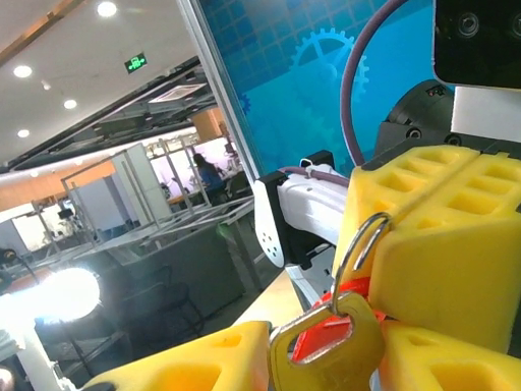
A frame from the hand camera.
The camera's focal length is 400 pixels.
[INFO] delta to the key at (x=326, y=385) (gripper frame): 0.1 centimeters to the right / 0.4 centimeters down / 0.9 centimeters back.
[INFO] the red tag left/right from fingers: 0.2 centimeters to the right.
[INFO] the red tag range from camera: 8.5 centimeters.
